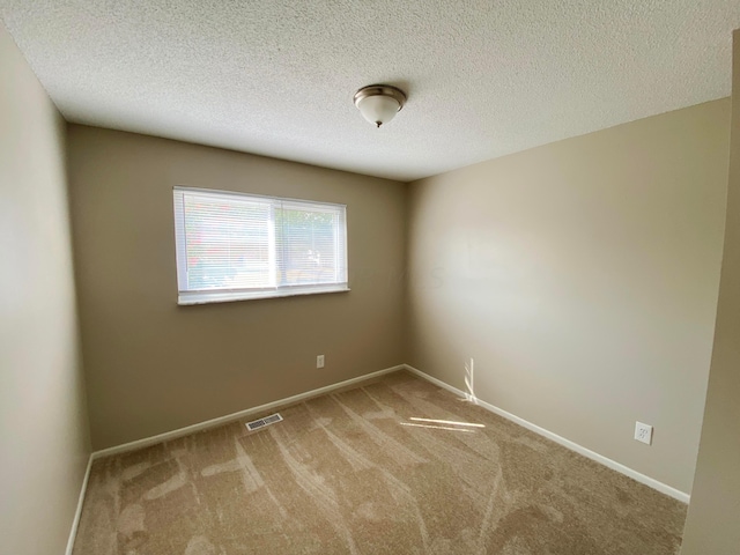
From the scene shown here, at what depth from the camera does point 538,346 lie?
2348 mm

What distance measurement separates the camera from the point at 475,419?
8.33 feet

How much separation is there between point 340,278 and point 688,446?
277cm

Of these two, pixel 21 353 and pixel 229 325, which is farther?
pixel 229 325

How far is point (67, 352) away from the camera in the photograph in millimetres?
1615

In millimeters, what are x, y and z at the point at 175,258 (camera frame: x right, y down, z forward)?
(-1471, -144, 2176)

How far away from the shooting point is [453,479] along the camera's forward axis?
6.06ft

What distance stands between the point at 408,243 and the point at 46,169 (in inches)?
115

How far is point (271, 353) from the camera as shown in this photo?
2.65m

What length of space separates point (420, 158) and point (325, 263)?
1.36m

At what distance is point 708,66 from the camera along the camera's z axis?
127 centimetres

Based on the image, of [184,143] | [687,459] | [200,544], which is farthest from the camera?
[184,143]

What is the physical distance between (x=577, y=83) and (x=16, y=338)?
2578 mm

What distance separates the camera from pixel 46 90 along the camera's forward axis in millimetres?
1476

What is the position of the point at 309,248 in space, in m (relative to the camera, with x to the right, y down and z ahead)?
(-0.61, -0.29, 2.88)

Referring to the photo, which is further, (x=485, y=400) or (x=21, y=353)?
(x=485, y=400)

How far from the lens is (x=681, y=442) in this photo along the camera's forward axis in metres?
1.70

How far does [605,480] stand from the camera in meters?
1.85

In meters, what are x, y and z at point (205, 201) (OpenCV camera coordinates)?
(-1.32, -0.61, 2.31)

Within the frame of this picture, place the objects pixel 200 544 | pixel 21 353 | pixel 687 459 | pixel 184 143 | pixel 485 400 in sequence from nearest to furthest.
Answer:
pixel 21 353 → pixel 200 544 → pixel 687 459 → pixel 184 143 → pixel 485 400

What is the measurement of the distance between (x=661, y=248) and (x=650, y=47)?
1134 millimetres

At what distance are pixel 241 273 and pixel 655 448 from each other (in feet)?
10.4
